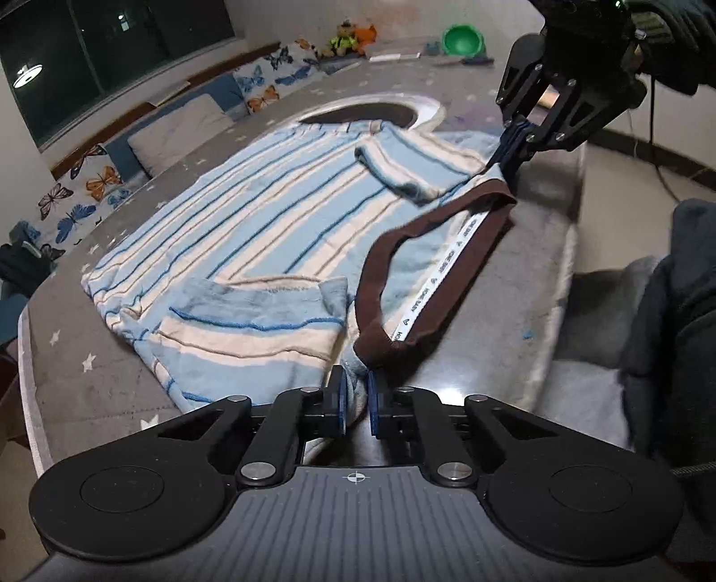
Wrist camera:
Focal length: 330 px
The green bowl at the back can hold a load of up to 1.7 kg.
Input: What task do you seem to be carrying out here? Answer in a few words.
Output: Folding a striped shirt
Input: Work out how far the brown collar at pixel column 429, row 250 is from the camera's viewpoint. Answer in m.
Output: 0.217 m
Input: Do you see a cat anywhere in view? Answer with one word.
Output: No
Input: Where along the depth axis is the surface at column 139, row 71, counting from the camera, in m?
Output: 1.826 m
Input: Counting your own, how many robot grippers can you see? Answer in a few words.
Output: Two grippers
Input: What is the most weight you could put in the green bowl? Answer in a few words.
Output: 1.7 kg
